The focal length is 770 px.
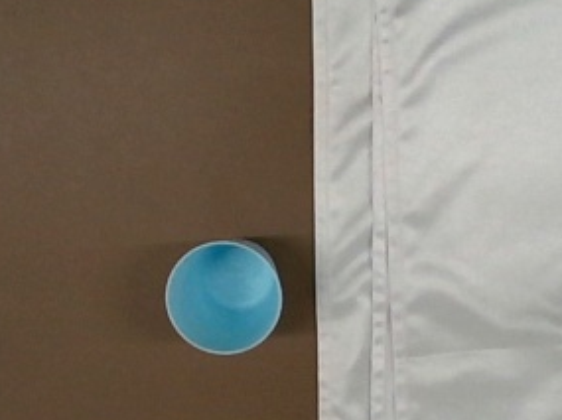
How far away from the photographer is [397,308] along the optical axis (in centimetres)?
58.0

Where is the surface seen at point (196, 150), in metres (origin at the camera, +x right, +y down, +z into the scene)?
(-0.063, -0.044, 0.582)

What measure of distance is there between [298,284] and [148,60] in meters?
0.202

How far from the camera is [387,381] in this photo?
0.586 meters

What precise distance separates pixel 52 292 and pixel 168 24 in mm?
223

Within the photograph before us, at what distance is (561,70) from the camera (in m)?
0.555

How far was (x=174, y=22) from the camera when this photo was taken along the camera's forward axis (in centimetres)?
57.3

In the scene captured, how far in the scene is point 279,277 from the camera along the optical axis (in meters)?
0.587

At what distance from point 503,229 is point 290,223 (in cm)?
16.1

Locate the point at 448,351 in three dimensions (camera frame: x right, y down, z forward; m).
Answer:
(0.130, 0.110, 0.581)

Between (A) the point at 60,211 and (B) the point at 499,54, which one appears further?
(A) the point at 60,211

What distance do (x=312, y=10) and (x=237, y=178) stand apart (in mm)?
136

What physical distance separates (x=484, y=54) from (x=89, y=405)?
0.405 m

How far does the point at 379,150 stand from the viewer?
569 millimetres

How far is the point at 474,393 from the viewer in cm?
58.3

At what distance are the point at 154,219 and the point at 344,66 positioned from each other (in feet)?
0.602

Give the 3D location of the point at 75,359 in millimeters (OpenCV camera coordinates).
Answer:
(-159, 117, 603)

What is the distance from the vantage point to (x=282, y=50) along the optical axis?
57.0 centimetres

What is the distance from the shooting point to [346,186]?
575 millimetres
